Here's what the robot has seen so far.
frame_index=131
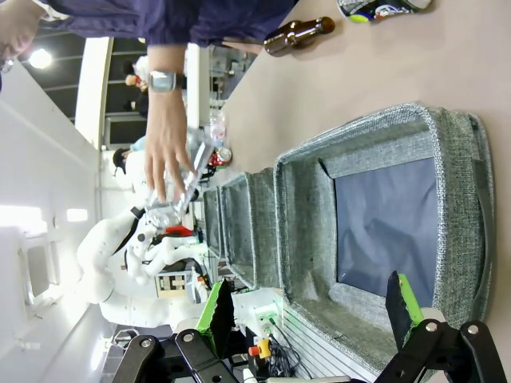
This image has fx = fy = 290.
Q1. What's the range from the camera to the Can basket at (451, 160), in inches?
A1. 6.5

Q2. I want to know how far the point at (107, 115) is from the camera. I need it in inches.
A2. 210.7

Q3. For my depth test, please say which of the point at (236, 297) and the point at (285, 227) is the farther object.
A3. point at (236, 297)

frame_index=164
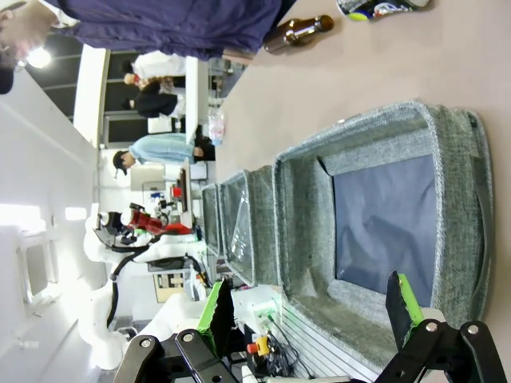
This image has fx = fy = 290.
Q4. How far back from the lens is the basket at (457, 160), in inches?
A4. 6.7

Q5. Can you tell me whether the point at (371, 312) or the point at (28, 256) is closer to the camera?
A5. point at (371, 312)

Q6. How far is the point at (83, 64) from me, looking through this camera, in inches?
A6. 191.1

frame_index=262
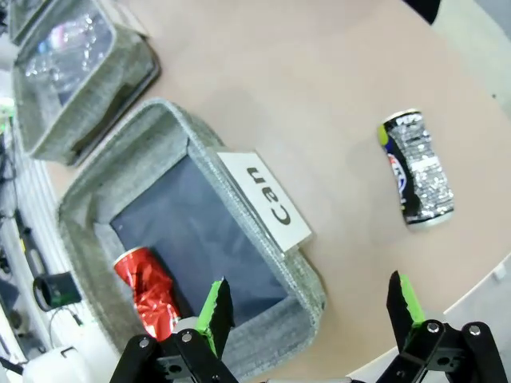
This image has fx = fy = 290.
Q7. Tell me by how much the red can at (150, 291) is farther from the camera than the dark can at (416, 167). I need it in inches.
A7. 2.6

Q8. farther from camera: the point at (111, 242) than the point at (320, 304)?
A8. yes

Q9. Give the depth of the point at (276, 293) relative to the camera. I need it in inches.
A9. 12.1

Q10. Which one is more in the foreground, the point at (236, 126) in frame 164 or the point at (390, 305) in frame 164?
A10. point at (390, 305) in frame 164

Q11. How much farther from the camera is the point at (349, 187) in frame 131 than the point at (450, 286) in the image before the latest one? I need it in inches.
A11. 8.0

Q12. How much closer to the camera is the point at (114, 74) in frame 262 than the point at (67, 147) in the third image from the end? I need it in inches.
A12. 138.0

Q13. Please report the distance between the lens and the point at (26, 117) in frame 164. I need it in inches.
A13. 95.2

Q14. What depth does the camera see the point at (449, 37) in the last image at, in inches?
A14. 10.3

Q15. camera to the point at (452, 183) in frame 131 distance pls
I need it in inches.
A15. 6.4

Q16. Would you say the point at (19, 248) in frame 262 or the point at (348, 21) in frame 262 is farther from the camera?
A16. point at (19, 248) in frame 262

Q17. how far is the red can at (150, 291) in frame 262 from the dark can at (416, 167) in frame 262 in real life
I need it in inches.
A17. 12.2

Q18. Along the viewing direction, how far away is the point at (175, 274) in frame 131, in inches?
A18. 122.8

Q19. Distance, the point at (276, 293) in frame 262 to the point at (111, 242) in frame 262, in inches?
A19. 9.2

